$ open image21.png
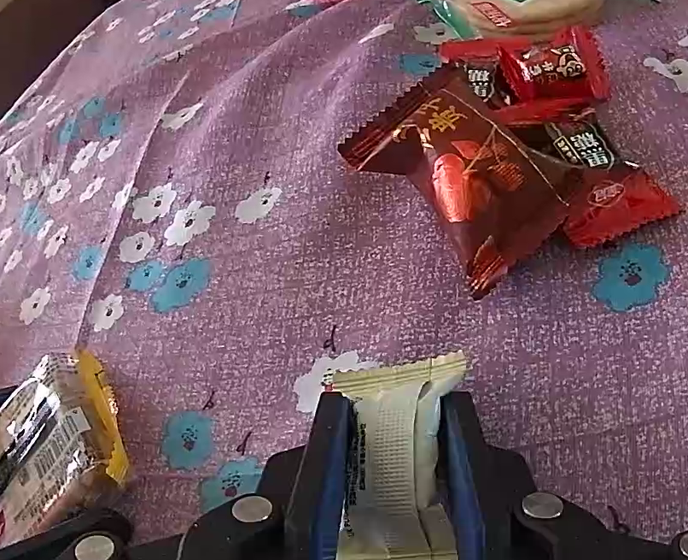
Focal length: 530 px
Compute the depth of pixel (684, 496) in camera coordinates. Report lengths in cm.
9.0 cm
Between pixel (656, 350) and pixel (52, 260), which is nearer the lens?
pixel (656, 350)
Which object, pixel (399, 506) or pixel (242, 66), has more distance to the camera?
pixel (242, 66)
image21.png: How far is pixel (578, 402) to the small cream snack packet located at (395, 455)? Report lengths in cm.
4.6 cm
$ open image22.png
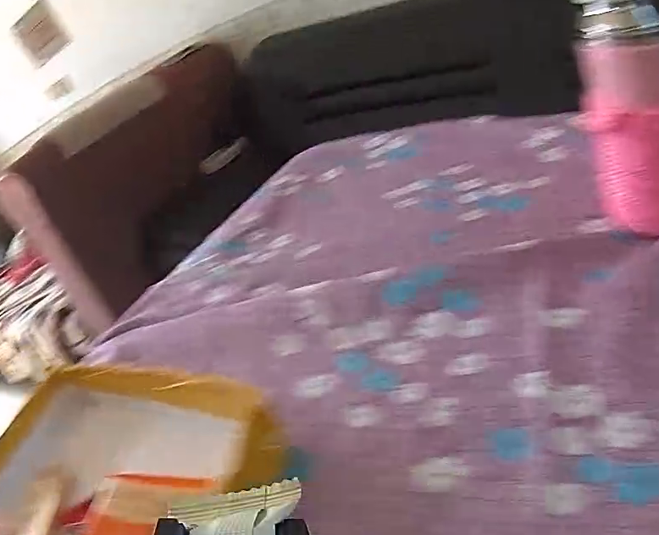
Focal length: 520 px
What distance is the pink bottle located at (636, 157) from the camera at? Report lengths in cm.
31.8 cm
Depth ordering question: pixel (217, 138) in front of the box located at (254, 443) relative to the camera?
no
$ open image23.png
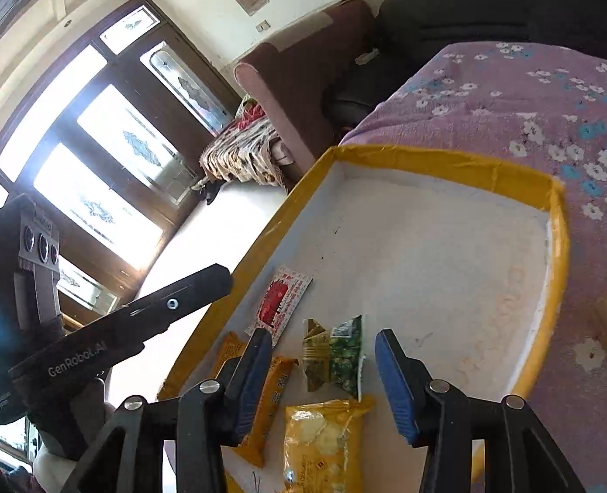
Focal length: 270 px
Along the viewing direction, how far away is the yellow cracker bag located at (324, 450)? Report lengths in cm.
12.0 cm
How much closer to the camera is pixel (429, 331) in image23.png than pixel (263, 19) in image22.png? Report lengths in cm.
157.5 cm
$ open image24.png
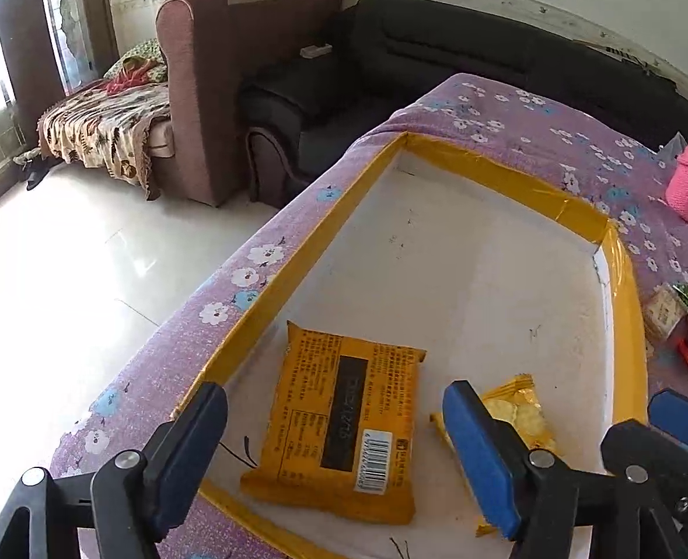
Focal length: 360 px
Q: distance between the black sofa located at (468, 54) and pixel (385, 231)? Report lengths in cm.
138.8 cm
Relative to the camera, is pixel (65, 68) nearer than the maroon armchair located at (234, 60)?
no
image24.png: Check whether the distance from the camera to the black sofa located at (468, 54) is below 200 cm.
yes
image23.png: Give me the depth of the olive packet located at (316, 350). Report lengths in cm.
15.9 cm
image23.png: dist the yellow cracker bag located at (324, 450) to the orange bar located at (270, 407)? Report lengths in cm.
6.4 cm
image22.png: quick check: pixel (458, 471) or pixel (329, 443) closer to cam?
pixel (458, 471)
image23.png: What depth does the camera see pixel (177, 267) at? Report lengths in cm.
227.3 cm
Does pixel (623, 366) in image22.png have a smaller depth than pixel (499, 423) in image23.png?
no
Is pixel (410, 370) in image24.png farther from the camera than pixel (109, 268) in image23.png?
no
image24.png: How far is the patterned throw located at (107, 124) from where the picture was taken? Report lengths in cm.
132.7 cm
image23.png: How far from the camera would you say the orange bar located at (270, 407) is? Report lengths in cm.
17.2 cm
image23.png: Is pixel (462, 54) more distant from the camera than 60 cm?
no
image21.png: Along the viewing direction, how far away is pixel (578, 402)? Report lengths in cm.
11.5 cm
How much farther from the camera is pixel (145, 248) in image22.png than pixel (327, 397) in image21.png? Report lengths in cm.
136.3 cm
